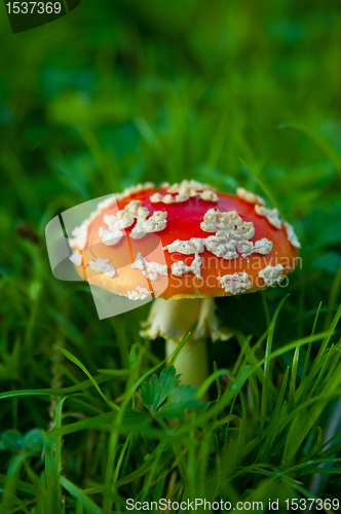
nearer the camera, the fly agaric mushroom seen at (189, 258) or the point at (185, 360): The fly agaric mushroom seen at (189, 258)
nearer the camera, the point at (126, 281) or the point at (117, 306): The point at (126, 281)
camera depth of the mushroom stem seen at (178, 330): 218 millimetres
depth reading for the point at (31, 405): 221 millimetres
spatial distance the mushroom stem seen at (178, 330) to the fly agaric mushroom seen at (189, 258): 53 millimetres
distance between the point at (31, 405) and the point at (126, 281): 90 millimetres
